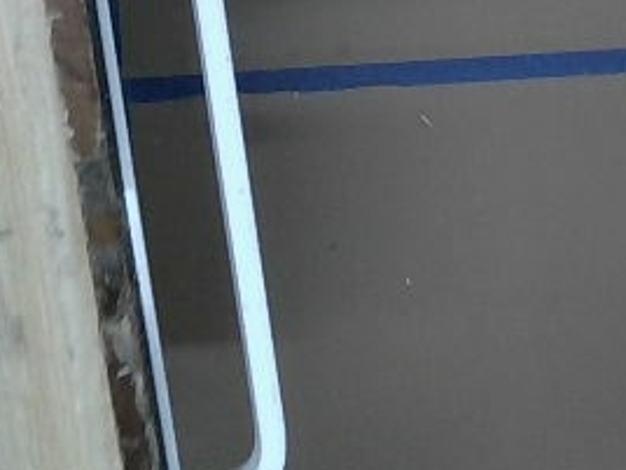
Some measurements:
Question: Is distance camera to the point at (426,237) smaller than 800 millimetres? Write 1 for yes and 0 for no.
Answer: 1

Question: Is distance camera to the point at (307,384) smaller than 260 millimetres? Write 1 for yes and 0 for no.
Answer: 0

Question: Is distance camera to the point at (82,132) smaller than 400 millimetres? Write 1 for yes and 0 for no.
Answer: 1

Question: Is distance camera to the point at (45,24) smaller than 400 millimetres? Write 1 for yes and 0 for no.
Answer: 1

